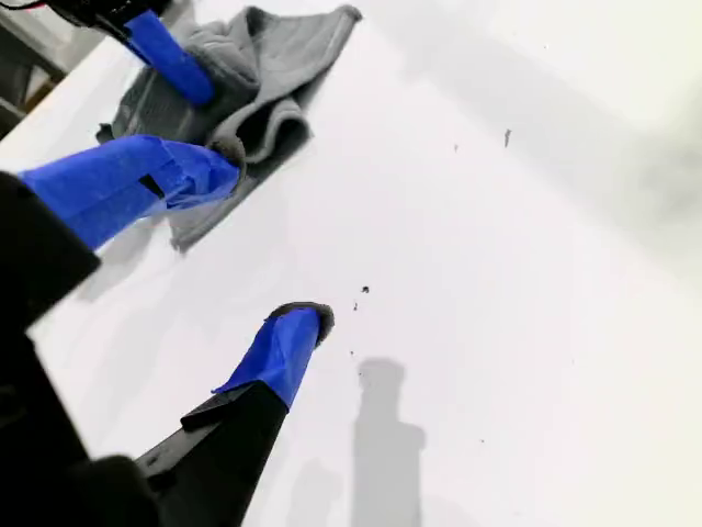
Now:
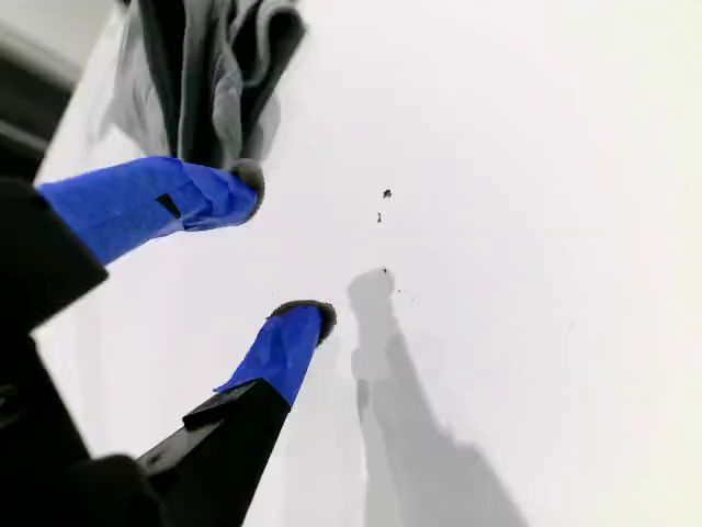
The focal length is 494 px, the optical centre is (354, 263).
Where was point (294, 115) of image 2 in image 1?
[297, 194]
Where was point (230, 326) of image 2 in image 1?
[201, 361]
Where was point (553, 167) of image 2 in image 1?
[493, 310]
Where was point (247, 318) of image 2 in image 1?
[219, 359]
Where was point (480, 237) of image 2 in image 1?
[432, 347]
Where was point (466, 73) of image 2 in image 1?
[445, 215]
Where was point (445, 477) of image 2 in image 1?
out of view
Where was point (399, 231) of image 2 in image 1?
[370, 322]
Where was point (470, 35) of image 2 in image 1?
[453, 187]
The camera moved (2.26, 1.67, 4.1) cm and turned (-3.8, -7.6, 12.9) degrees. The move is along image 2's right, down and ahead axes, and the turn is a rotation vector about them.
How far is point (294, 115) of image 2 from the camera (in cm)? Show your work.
In image 1: (297, 194)
Lens distortion: small
With the camera's turn undone = (297, 194) rotated by (3.8, 7.6, -12.9) degrees = (344, 168)
Parallax in y = 168 - 115 = 53 px
Pixels from centre = 168 - 263 = -95 px
Depth = (focal length × move down - pixels from centre × move ahead) / parallax = (494 × 1.67 - (-95) × 4.1) / 53 = (824.98 - (-389.5)) / 53 = 1214.48 / 53 = 22.9 cm
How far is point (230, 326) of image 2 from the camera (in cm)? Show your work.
In image 1: (201, 361)
Lens distortion: small
With the camera's turn undone = (201, 361) rotated by (3.8, 7.6, -12.9) degrees = (292, 348)
Parallax in x = 292 - 230 = 62 px
Pixels from centre = 292 - 354 = -62 px
Depth = (focal length × move right - pixels from centre × move ahead) / parallax = (494 × 2.26 - (-62) × 4.1) / 62 = (1116.44 - (-254.2)) / 62 = 1370.64 / 62 = 22.1 cm
